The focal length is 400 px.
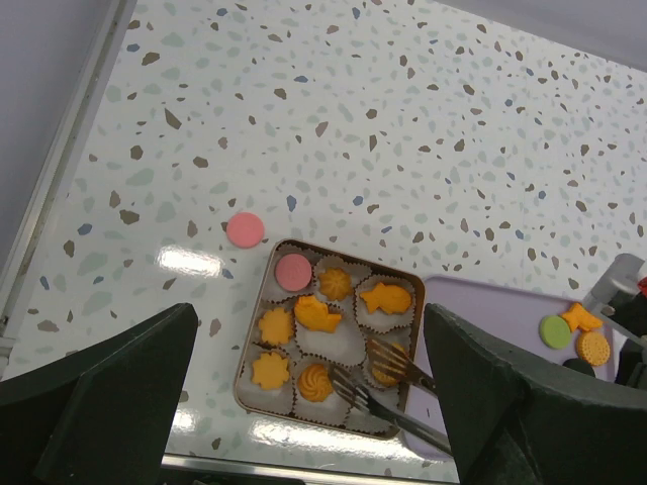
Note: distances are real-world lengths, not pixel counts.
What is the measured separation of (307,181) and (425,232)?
173mm

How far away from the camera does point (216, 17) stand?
542mm

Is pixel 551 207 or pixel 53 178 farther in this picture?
pixel 551 207

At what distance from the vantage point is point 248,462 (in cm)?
42.5

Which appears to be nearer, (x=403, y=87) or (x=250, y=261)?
(x=250, y=261)

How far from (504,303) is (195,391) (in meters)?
0.407

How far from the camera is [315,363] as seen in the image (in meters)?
0.455

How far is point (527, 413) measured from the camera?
0.076 meters

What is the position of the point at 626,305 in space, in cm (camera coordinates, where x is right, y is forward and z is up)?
(13.8, 18.1, -2.8)

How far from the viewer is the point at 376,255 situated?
513mm

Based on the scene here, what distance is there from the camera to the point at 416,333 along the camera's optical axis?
18.03 inches

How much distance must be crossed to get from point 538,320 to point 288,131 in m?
0.428

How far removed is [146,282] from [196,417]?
0.159m

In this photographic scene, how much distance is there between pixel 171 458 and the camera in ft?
1.341

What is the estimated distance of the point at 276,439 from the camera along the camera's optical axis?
43.5cm

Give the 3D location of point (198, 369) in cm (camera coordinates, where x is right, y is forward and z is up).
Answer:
(-14.5, 43.4, -13.7)

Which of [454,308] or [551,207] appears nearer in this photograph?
[454,308]

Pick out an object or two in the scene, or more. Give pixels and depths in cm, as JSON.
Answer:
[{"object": "brown box", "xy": [253, 338], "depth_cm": 44.5}, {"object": "pink disc", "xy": [294, 271], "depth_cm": 46.1}]
